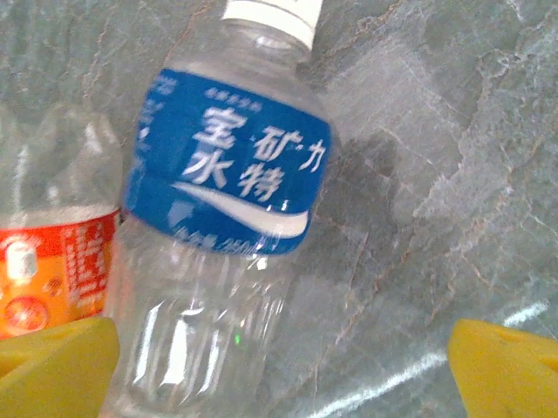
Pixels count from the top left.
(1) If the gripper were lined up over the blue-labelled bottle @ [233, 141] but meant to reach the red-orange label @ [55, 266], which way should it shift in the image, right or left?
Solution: Left.
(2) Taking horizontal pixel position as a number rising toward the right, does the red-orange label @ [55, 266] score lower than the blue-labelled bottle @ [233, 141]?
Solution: Yes.
